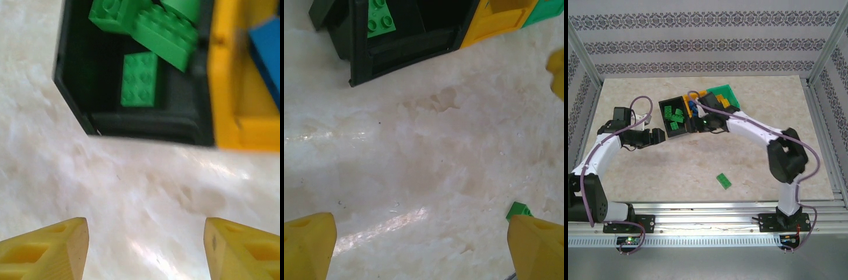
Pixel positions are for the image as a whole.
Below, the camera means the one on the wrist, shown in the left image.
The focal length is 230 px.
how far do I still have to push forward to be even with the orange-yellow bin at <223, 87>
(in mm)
60 mm.

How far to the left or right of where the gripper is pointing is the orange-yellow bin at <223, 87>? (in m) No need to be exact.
Right by 0.04 m.

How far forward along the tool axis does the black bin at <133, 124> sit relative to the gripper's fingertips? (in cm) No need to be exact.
11 cm.

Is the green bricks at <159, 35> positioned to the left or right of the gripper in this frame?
Right.

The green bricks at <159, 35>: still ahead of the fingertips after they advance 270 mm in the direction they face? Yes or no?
No.

